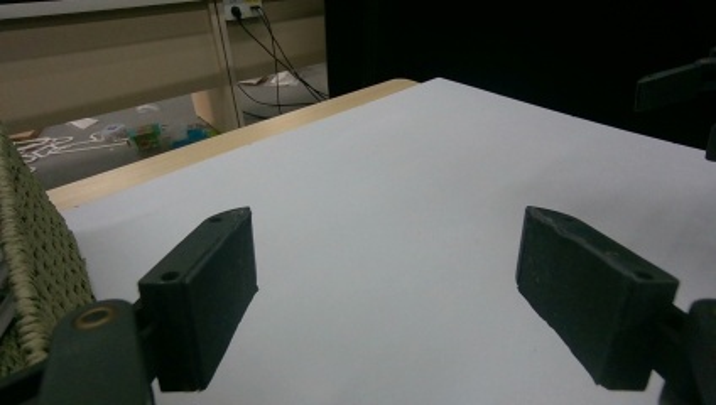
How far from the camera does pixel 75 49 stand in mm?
1284

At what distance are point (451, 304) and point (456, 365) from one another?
50mm

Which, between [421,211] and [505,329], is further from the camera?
[421,211]

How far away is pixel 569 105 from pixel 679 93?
78.0 cm

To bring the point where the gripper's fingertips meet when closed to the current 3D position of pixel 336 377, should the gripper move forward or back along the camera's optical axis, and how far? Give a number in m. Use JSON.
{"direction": "forward", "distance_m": 0.116}

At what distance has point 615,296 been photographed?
0.067 metres

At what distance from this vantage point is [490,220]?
0.362m

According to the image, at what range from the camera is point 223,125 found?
6.195 ft

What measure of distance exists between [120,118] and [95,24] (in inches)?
37.65

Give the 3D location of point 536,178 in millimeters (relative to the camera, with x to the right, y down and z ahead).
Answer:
(207, -29, 426)

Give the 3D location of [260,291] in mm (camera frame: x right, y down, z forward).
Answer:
(-76, 69, 285)

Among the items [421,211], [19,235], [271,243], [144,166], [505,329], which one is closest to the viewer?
[19,235]

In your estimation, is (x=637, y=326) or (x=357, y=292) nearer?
(x=637, y=326)

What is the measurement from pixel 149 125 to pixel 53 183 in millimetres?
501

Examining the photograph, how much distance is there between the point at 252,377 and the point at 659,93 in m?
0.350

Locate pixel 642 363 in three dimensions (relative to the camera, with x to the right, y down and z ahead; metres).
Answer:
(0.053, 0.030, 0.068)

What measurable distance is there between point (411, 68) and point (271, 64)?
2.294 ft

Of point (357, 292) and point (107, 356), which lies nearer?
point (107, 356)

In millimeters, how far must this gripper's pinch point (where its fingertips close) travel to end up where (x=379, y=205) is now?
267

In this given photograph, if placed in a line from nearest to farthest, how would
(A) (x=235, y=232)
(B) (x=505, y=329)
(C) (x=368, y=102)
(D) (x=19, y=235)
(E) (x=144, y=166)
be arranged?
(A) (x=235, y=232), (D) (x=19, y=235), (B) (x=505, y=329), (E) (x=144, y=166), (C) (x=368, y=102)

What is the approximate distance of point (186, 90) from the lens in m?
1.576

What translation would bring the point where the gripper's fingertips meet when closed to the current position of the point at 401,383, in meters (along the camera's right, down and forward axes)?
(0.017, 0.105, 0.114)

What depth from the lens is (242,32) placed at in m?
1.560

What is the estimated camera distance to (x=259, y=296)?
0.923 ft

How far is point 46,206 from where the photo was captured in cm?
27.1

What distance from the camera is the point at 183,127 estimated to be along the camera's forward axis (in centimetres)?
200.1

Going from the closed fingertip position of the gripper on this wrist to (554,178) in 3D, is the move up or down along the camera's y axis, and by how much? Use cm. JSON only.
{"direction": "up", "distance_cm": 3.6}
